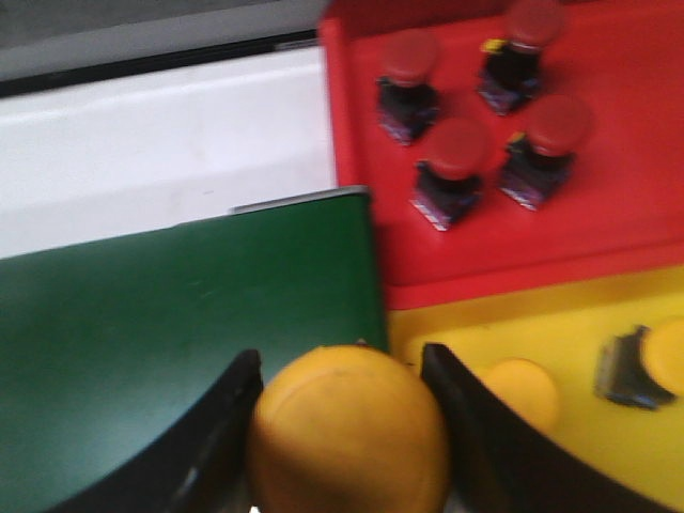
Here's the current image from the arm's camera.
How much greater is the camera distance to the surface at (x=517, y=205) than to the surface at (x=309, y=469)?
27.2 cm
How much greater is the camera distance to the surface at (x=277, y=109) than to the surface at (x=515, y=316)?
8.1 cm
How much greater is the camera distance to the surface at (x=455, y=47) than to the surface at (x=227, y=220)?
11.6 cm
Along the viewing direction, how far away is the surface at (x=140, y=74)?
43.2 cm
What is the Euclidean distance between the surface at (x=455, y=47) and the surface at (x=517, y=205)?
14.3 cm
